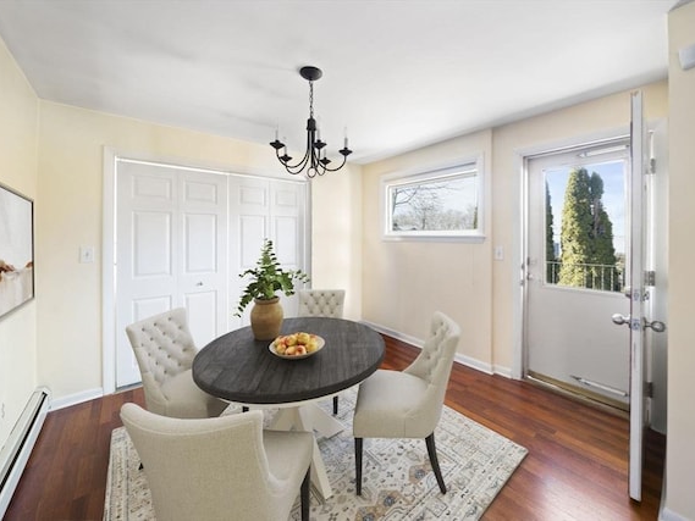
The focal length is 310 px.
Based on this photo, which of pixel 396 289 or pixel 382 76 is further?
pixel 396 289

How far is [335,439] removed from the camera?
2.09 meters

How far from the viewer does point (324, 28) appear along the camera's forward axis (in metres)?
1.62

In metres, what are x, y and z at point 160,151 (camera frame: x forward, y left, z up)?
(2.98, 1.74, 1.01)

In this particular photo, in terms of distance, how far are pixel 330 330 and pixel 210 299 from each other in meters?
1.79

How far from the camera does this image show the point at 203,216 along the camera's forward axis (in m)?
3.28

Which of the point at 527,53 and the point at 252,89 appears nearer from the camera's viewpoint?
the point at 527,53

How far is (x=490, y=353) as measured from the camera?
120 inches

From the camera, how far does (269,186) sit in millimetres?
3725

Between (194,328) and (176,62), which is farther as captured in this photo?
(194,328)

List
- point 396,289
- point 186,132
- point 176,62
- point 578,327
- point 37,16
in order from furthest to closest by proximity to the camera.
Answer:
point 396,289
point 186,132
point 578,327
point 176,62
point 37,16

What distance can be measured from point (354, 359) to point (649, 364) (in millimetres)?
1999

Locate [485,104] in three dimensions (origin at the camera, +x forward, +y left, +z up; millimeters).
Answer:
(2465, -1107, 1246)

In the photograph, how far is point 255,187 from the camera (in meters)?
3.62

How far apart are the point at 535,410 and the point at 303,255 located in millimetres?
2905

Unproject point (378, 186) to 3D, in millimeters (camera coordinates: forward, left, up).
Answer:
(4302, -431, 1023)

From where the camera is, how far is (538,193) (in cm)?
279

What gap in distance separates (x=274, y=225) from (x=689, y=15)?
3500mm

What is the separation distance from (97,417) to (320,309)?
73.9 inches

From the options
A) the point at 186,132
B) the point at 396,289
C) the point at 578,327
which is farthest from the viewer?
the point at 396,289

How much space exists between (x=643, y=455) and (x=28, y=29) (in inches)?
159

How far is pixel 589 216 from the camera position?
2.48 m

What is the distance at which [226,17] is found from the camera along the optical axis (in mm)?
1557
